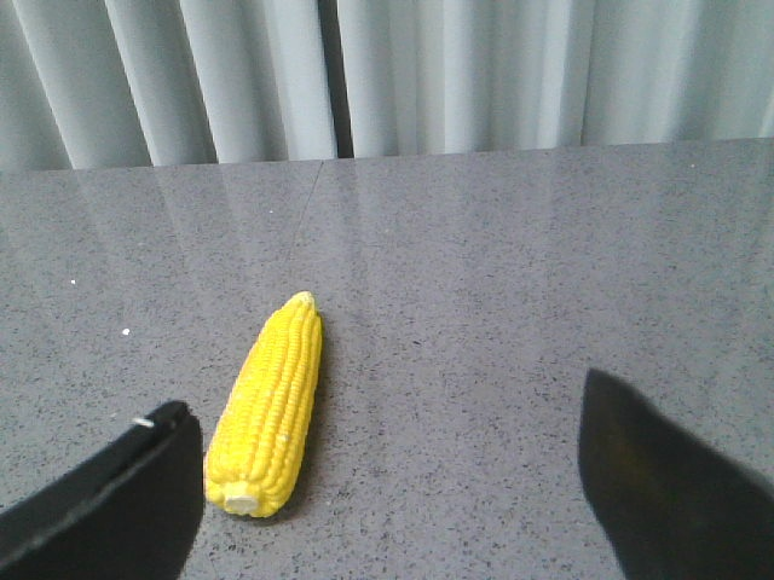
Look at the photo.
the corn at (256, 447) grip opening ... 48 mm
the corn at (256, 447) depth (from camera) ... 311 mm
